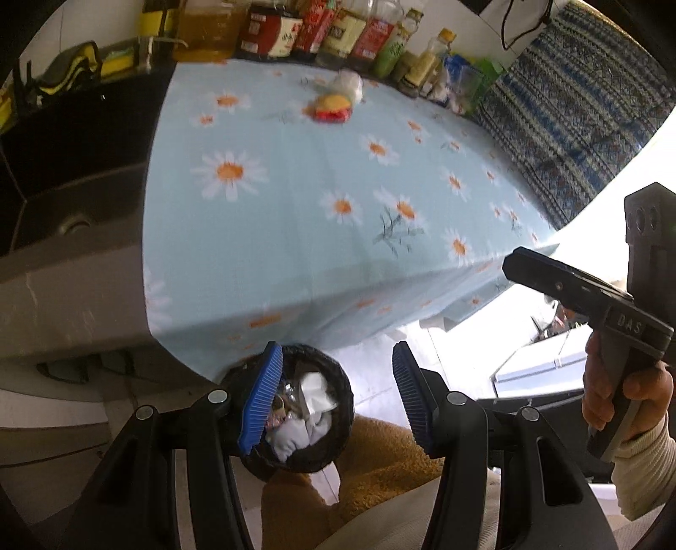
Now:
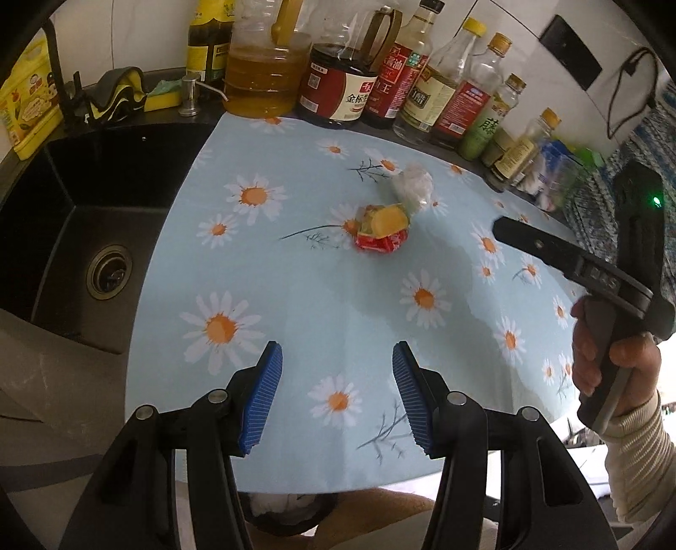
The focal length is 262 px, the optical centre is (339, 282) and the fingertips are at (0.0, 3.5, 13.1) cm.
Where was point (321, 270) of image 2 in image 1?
[296, 133]
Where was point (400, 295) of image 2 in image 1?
[359, 146]
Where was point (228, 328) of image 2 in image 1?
[236, 170]
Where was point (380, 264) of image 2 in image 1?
[338, 129]
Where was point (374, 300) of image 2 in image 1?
[341, 148]
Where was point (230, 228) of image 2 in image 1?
[216, 118]
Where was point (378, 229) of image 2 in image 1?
[331, 106]
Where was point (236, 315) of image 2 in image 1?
[241, 161]
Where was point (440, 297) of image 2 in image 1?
[389, 149]
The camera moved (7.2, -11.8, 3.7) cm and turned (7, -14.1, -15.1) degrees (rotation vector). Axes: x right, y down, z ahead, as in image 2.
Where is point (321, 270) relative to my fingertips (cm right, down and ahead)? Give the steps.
Same point in image 1: (296, 133)
Lens distortion: too large to triangulate
Depth ~ 22.7 cm
Right of the camera = (x - centre x) * depth / focal length = (321 - 339) * 22.7 / 262 = -1.6 cm
Down from the camera = (y - centre y) * depth / focal length = (270 - 282) * 22.7 / 262 = -1.0 cm
Offset = (right, down, depth) - fingertips = (-1.6, -1.0, 22.7) - (0.0, 3.5, 13.1) = (-1.6, -4.5, 9.6) cm
Would closing now pinch that exact spot? no
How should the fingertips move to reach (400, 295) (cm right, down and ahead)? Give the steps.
Same point in image 1: (359, 146)
Lens distortion: too large to triangulate
Depth ~ 23.9 cm
Right of the camera = (x - centre x) * depth / focal length = (400 - 339) * 23.9 / 262 = 5.6 cm
Down from the camera = (y - centre y) * depth / focal length = (295 - 282) * 23.9 / 262 = 1.2 cm
Offset = (right, down, depth) - fingertips = (5.6, 1.2, 23.9) - (0.0, 3.5, 13.1) = (5.6, -2.3, 10.8) cm
Would closing now pinch that exact spot? no
